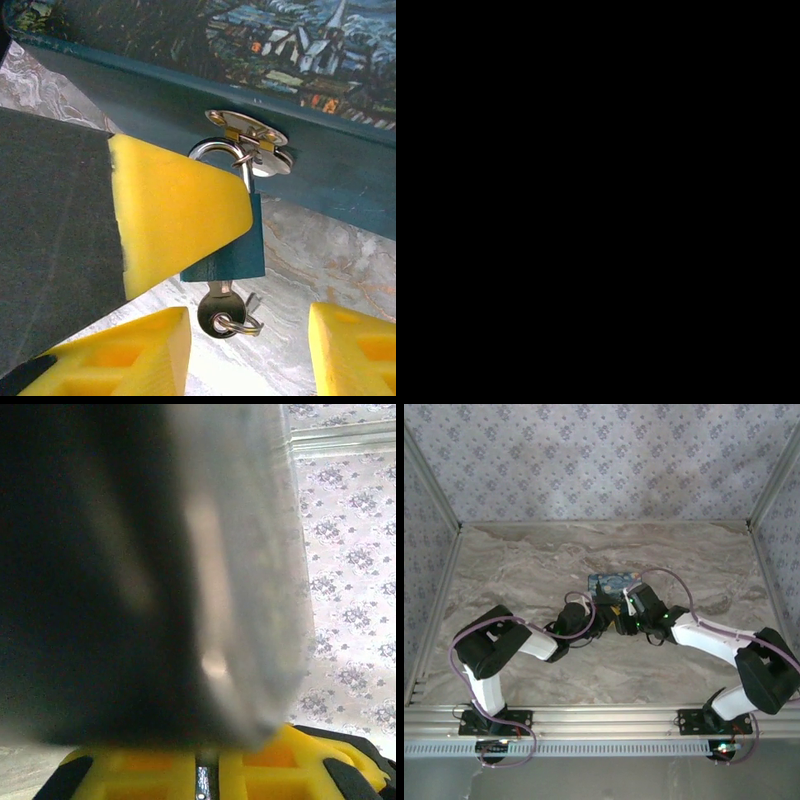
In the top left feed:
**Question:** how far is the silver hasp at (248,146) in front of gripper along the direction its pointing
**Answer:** 2.7 centimeters

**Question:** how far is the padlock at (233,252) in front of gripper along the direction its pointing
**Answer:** 0.6 centimeters

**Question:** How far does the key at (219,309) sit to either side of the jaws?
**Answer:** Left: 0.8 centimeters

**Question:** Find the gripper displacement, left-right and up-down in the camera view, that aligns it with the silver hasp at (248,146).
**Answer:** Left: 0.0 centimeters, then up: 4.4 centimeters

